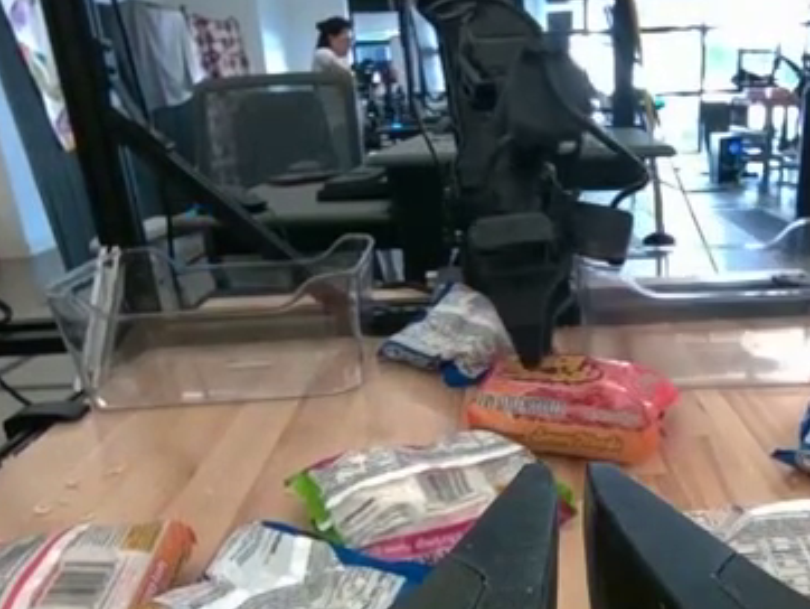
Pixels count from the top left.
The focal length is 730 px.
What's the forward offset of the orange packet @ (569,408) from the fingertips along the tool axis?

14.0 inches.

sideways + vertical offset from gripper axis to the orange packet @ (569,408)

1.3 inches to the right / 5.7 inches down.

